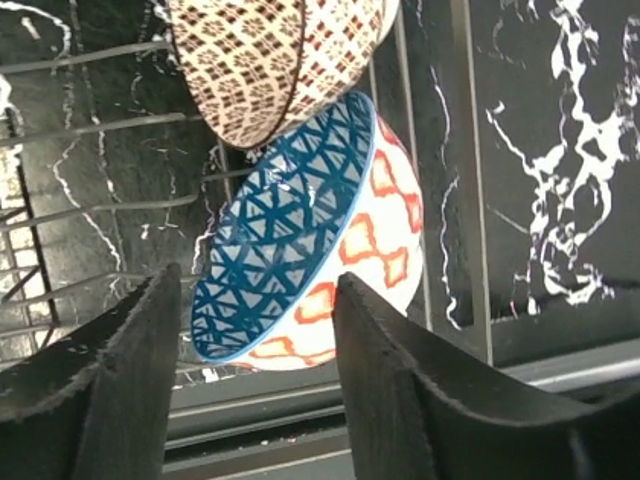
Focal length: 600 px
> I'm trying to figure out if pixel (250, 460) or pixel (323, 311) is closer to the camera. Which?
Pixel (323, 311).
> Estimate depth: pixel (122, 75).
About 28.5 cm.
> Can you tell me whether pixel (224, 96) or pixel (500, 29) is closer to the camera?
Pixel (224, 96).
> What's the camera depth reading for pixel (468, 227)?
About 34.2 cm.
